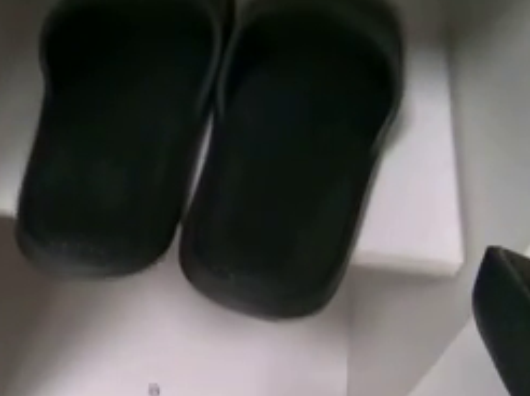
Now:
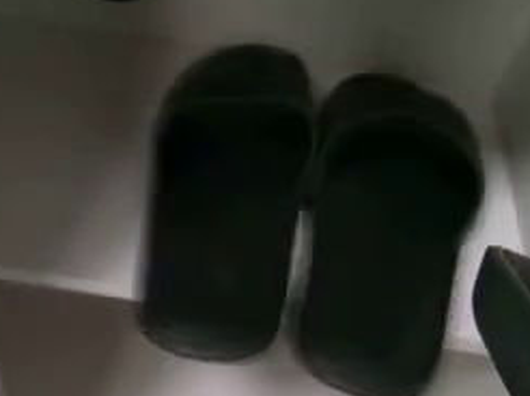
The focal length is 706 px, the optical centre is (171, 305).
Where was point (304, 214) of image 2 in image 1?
[211, 118]
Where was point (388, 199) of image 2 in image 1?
[297, 99]
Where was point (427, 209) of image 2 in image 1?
[339, 110]
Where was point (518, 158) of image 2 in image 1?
[458, 53]
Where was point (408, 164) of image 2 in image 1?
[319, 60]
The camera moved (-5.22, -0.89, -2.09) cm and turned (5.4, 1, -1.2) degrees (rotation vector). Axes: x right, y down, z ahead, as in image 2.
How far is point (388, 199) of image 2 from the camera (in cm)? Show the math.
Match in image 1: (297, 99)
Lens distortion: small
Corrected for the turn = (297, 99) rotated by (-5.4, -1, 1.2) degrees = (285, 172)
Disparity in x = 285 - 388 = -103 px
Pixels from centre = 285 - 171 = 114 px
Depth = (focal length · move right - pixels from centre · move ahead) / disparity = (706 · (-5.22) - 114 · (-2.09)) / (-103) = (-3685.32 - (-238.26)) / (-103) = -3447.06 / (-103) = 33.5 cm
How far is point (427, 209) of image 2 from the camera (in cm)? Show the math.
Match in image 1: (339, 110)
Lens distortion: small
Corrected for the turn = (339, 110) rotated by (-5.4, -1, 1.2) degrees = (326, 184)
Disparity in x = 326 - 427 = -101 px
Pixels from centre = 326 - 171 = 155 px
Depth = (focal length · move right - pixels from centre · move ahead) / disparity = (706 · (-5.22) - 155 · (-2.09)) / (-101) = (-3685.32 - (-323.95)) / (-101) = -3361.37 / (-101) = 33.3 cm
